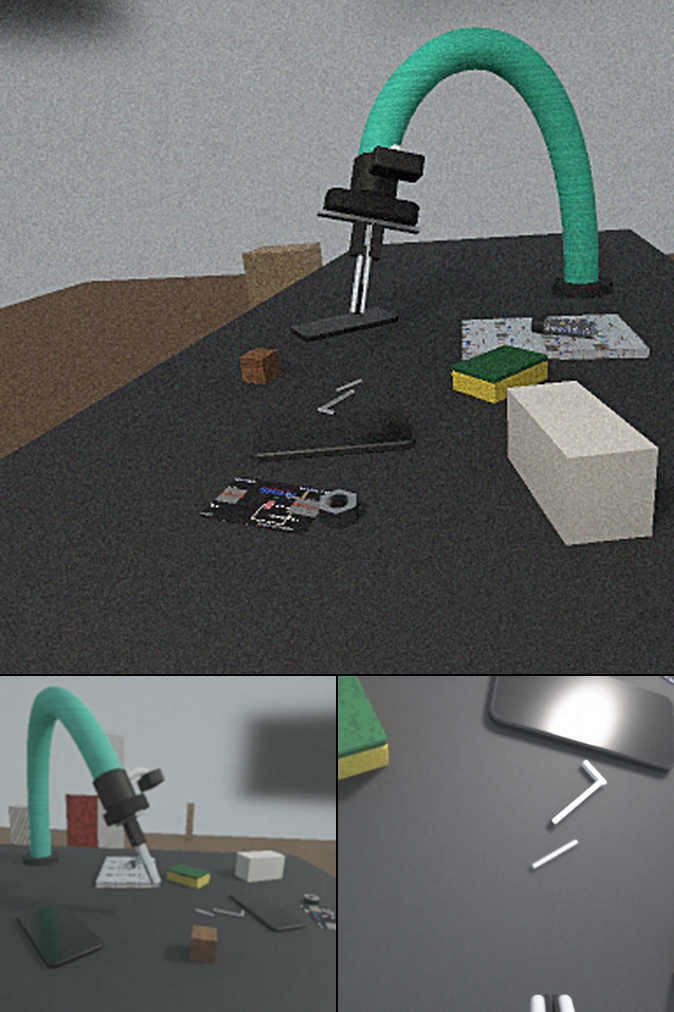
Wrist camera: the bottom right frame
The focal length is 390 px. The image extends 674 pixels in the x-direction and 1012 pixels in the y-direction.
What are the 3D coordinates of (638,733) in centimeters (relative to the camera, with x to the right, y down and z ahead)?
(9.8, -8.2, 28.2)

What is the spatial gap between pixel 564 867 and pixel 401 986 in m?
0.115

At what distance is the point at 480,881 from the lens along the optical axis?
0.740ft

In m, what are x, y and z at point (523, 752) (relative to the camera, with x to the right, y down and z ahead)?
(0.012, -0.062, 0.262)

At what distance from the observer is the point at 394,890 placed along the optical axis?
0.213 metres

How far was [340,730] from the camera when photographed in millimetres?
205

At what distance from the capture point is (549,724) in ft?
0.868

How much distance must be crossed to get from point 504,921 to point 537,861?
41 mm

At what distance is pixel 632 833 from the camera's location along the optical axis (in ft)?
0.860

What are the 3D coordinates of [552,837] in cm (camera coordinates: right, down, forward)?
(3.0, -0.4, 24.6)

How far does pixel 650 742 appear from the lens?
282 mm

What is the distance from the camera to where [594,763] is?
0.898ft

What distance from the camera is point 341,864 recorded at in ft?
0.692

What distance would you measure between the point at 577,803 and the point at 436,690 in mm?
120

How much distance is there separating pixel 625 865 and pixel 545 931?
7.2 centimetres

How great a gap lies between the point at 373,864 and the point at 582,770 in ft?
0.492

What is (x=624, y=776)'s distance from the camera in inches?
10.88
